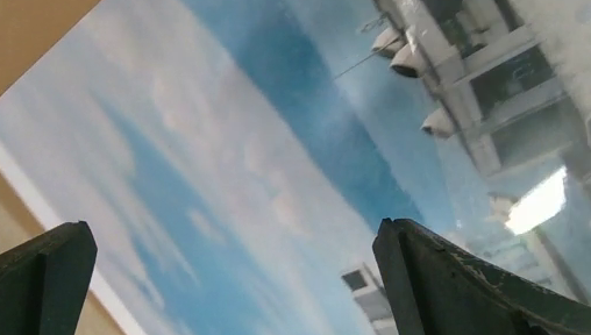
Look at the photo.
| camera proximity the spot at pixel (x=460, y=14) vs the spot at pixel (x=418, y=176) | the spot at pixel (x=460, y=14) |
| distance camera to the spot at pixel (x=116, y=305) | 284mm |
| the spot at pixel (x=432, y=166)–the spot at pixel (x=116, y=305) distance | 195mm |
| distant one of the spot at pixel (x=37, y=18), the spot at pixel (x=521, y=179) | the spot at pixel (x=37, y=18) |
